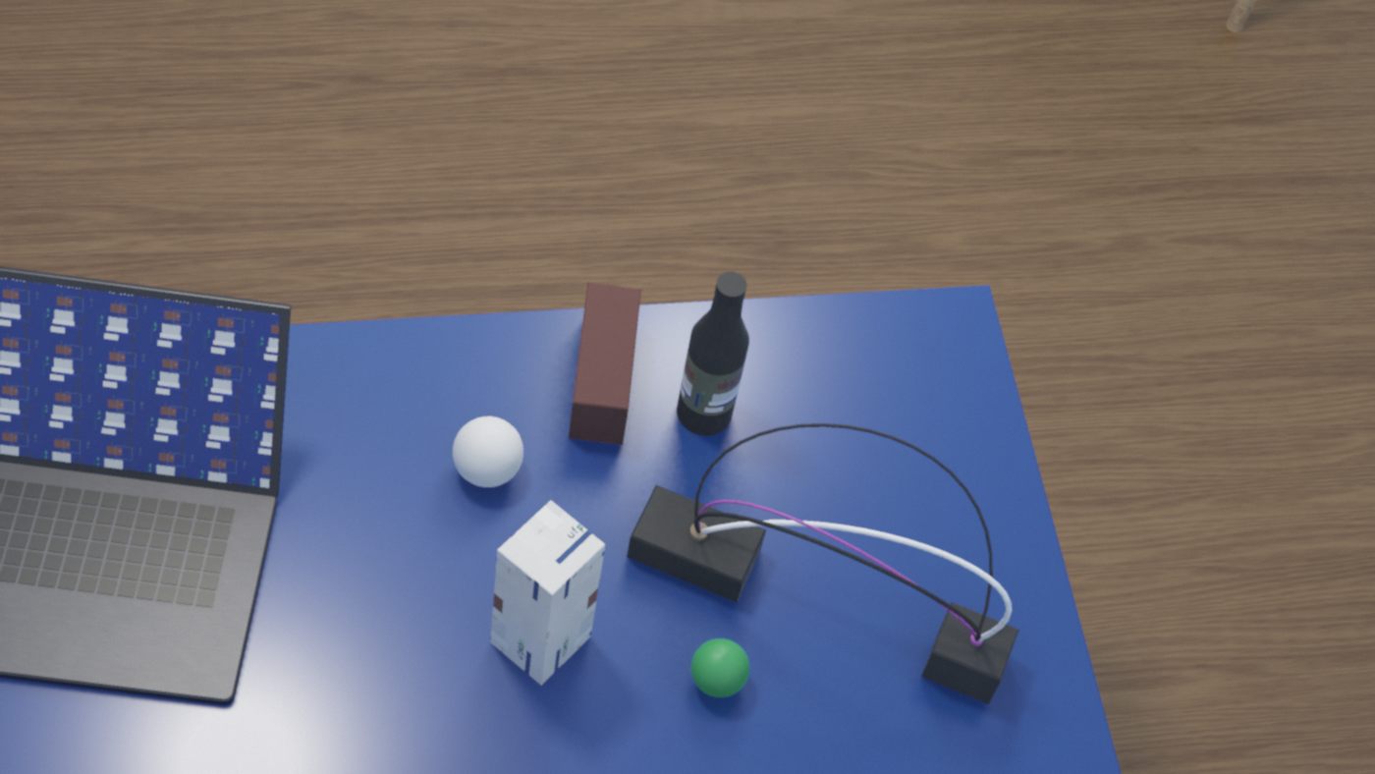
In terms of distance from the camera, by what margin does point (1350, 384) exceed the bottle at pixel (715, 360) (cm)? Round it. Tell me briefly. Depth difference is 113 centimetres.
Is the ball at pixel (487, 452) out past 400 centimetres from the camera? No.
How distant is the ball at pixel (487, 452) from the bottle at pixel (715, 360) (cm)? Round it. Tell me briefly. Roughly 25 centimetres in a straight line.
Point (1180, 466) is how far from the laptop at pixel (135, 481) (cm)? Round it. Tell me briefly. That's roughly 163 centimetres.
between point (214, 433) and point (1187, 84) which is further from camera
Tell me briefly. That's point (1187, 84).
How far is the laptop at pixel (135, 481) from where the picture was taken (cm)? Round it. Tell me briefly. That's 218 centimetres.
